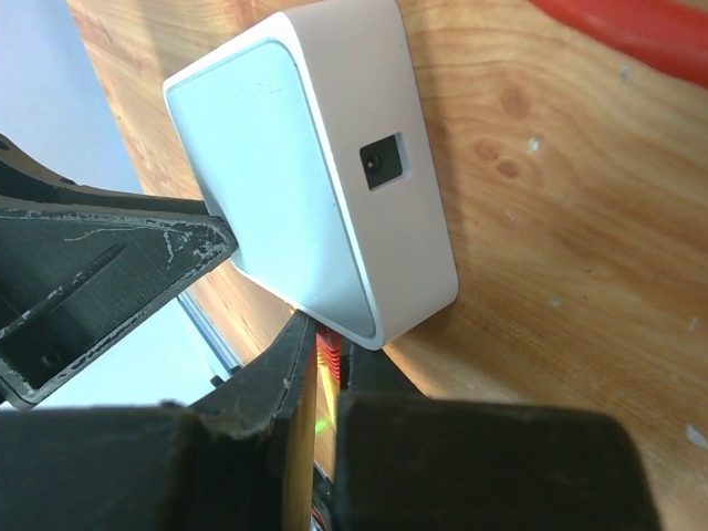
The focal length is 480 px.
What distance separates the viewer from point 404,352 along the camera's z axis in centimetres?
14.4

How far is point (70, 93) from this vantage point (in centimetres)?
42.6

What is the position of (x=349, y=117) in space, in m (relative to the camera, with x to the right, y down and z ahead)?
(-0.001, -0.026, 0.083)

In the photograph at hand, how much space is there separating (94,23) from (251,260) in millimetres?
264

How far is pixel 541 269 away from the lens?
84 mm

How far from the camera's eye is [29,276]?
15.1 centimetres

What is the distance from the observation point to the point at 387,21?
0.08 m

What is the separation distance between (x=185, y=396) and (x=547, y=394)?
26.49 inches

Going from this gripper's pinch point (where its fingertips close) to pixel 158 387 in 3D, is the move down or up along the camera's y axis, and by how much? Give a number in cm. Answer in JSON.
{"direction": "down", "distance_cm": 15.1}

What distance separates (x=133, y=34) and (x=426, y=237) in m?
0.23

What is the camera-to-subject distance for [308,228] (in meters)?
0.10

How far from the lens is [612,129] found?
0.06 metres

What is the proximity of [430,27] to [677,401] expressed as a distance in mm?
72

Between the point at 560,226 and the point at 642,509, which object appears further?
the point at 560,226

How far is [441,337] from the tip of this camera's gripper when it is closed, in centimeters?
4.1

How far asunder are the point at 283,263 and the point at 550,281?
2.72 inches

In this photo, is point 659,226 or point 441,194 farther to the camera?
point 441,194

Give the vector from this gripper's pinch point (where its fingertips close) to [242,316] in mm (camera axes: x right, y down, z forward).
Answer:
(-66, 18, 170)

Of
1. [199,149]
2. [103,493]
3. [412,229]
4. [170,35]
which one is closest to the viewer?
[103,493]

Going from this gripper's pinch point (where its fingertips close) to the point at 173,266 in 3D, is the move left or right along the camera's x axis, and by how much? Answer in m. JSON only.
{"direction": "left", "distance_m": 0.051}

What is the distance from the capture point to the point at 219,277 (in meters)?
0.33

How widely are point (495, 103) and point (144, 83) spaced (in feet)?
0.82

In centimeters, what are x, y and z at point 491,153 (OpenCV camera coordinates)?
(2.4, -1.9, 8.2)

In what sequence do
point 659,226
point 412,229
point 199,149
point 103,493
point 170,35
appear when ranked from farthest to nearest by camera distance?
1. point 170,35
2. point 199,149
3. point 412,229
4. point 659,226
5. point 103,493

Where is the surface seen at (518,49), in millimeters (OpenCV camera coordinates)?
(24, -32, 69)

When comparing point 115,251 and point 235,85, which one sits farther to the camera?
point 115,251

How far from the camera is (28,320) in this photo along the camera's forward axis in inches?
6.03
